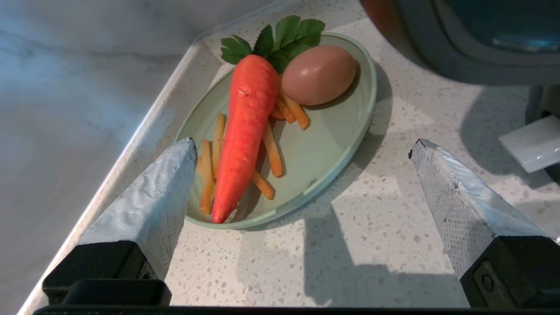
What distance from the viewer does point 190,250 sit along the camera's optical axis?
0.23m

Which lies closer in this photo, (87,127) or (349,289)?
(349,289)

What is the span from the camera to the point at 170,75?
0.36 m

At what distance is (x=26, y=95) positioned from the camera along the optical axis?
9.57 inches

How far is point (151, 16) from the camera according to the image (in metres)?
0.35

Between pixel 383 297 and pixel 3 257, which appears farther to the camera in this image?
pixel 3 257

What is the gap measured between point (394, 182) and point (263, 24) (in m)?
0.26

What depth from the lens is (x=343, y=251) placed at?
0.17m

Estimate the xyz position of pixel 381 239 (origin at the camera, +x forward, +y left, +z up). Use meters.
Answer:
(0.160, -0.057, -0.045)

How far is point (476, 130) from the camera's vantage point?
167 mm

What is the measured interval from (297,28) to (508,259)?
24.3 centimetres

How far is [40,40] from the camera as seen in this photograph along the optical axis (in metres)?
0.25

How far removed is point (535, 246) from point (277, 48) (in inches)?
9.62

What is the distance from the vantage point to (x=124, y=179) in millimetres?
292

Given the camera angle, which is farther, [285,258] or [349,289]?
[285,258]

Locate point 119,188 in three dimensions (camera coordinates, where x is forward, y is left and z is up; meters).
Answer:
(0.288, 0.165, -0.028)

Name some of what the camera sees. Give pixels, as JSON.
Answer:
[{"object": "plate", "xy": [332, 161]}]
